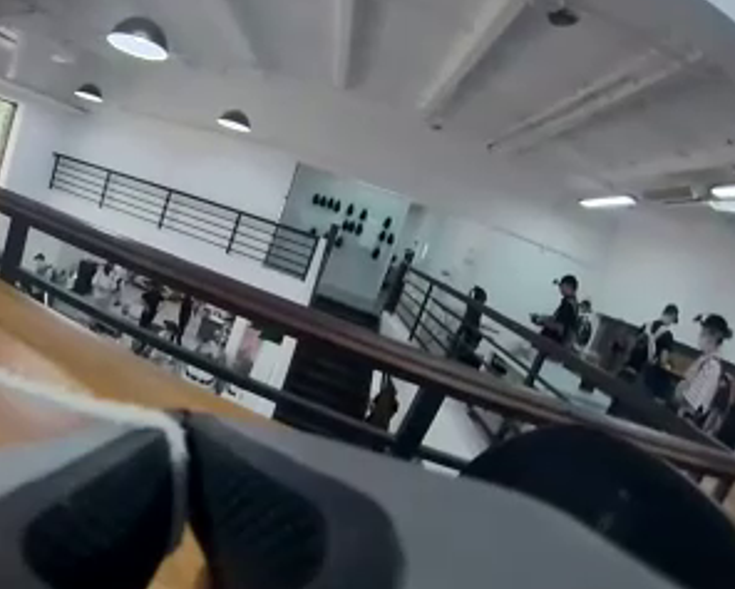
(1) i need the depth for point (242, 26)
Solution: 417.7 centimetres
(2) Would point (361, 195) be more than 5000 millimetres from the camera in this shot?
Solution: yep
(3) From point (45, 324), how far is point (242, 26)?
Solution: 520.5 centimetres
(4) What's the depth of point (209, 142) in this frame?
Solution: 600.1 centimetres
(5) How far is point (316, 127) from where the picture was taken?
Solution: 621.5 centimetres
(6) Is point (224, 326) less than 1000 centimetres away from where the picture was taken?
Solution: yep
